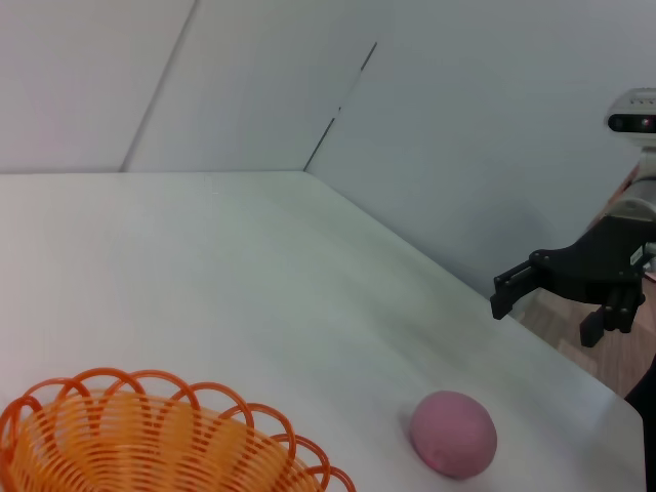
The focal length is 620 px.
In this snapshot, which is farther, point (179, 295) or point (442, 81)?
point (442, 81)

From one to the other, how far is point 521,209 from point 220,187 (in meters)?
0.395

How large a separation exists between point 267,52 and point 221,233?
8.32 inches

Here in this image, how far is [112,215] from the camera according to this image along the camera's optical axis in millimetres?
527

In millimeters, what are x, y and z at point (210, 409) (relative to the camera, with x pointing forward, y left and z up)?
(383, 67, -98)

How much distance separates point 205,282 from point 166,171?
0.654 ft

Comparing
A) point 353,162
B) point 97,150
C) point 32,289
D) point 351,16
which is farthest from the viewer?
point 353,162

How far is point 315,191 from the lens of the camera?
876mm

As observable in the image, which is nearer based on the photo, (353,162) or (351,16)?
(351,16)

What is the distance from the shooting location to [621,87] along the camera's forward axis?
75.5cm

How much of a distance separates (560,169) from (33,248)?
630 mm

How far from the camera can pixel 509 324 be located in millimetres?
812

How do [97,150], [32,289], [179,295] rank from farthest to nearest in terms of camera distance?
[97,150]
[179,295]
[32,289]

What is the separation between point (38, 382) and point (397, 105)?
2.161ft

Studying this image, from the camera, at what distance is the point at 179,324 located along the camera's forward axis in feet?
1.451

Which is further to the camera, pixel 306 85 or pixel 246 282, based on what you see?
pixel 306 85

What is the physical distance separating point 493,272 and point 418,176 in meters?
0.167

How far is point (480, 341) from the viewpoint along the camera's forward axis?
2.324 feet

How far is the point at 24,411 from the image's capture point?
0.311 m

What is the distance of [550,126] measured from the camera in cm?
79.9

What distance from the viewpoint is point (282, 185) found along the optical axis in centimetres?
83.1

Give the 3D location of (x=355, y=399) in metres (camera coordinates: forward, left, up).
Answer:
(0.475, -0.026, -0.114)

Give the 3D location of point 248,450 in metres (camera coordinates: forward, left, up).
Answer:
(0.331, 0.038, -0.107)
